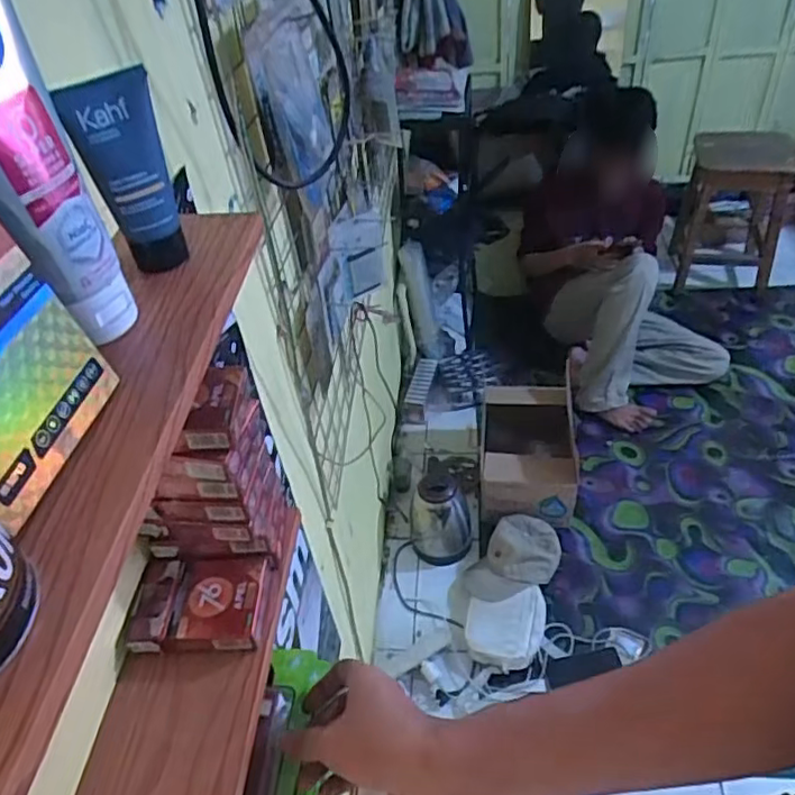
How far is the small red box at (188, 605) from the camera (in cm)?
46.6
